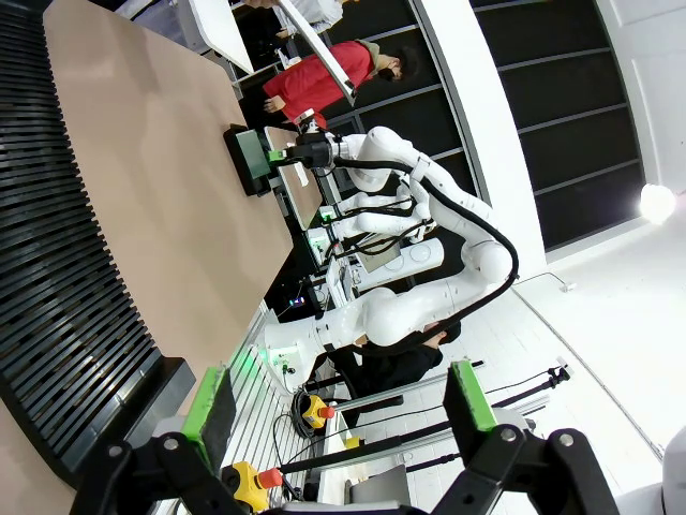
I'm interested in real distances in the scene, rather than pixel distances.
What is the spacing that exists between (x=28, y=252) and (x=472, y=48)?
191.73 inches

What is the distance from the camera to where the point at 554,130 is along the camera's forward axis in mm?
4434

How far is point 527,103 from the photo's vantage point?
4326 mm

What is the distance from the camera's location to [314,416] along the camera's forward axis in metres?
1.103

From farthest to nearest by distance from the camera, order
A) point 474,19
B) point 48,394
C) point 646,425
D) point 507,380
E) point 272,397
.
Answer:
1. point 474,19
2. point 507,380
3. point 646,425
4. point 272,397
5. point 48,394

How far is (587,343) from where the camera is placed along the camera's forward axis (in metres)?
3.235

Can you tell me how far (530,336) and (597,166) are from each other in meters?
2.771

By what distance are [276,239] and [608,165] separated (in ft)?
18.058

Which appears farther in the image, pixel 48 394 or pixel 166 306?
pixel 166 306

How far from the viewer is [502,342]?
399.1 cm

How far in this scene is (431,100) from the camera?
4495 mm

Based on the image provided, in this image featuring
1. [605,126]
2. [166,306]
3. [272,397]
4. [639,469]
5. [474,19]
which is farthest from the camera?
[605,126]

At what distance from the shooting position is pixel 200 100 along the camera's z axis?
76.1 cm

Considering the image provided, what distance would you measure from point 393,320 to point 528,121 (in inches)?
179.08

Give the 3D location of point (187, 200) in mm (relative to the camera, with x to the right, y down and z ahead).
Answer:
(-247, -100, 580)

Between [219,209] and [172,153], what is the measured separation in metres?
0.159

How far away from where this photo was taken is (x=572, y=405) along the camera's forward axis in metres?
2.693

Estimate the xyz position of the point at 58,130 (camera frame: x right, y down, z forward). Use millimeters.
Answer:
(-273, -128, 287)

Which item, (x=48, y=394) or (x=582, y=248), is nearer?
(x=48, y=394)

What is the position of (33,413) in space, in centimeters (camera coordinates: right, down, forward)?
(-20.8, 10.1, 18.8)

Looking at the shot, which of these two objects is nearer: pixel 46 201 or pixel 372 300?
pixel 46 201

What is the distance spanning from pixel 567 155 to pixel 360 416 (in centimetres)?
424.1

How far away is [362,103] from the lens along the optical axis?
4527 millimetres
